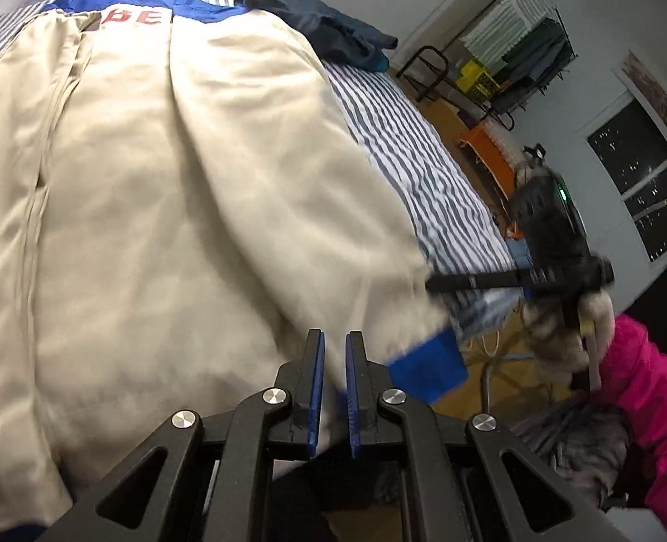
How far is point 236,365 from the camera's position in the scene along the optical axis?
16.8 cm

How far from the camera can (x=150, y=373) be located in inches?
5.41

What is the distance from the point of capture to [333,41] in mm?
426

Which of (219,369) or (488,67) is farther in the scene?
(488,67)

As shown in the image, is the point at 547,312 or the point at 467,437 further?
the point at 547,312

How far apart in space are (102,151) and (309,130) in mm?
194

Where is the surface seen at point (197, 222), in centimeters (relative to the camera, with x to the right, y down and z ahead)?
(-9.9, -3.5, 19.6)

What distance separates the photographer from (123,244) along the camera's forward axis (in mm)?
159

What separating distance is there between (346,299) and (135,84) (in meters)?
0.31

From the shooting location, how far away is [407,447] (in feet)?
0.20

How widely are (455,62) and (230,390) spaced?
2.91m

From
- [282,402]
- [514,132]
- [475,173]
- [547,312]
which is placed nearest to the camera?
[282,402]

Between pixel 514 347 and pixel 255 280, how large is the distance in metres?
1.33

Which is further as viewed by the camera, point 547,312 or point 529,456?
point 547,312

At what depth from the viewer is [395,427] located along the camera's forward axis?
7.2 cm

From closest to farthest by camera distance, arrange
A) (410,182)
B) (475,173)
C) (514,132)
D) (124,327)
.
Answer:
(124,327) → (410,182) → (475,173) → (514,132)

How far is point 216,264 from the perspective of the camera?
7.51 inches

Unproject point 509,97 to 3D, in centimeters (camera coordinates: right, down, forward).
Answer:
(164.6, -161.7, 203.0)

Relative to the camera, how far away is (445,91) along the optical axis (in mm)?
2002

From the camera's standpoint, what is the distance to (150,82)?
0.734 ft

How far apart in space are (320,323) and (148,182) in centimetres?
16.8

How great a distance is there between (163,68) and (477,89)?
272.3 cm

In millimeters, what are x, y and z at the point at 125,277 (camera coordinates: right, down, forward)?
(-132, 4, 152)
